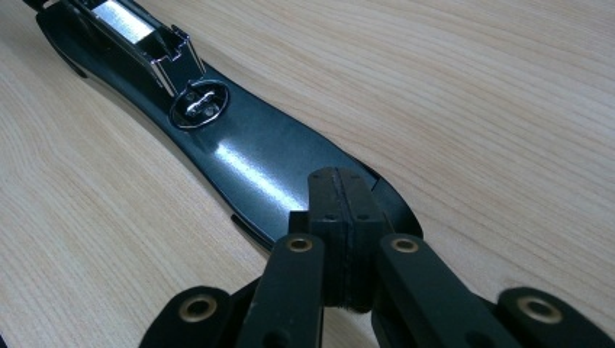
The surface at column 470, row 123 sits 6 in from the camera.
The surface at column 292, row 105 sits 6 in from the camera.
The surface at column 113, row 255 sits 5 in from the camera.
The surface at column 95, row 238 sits 5 in from the camera.
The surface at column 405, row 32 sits 7 in from the camera.
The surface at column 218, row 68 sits 7 in from the camera.
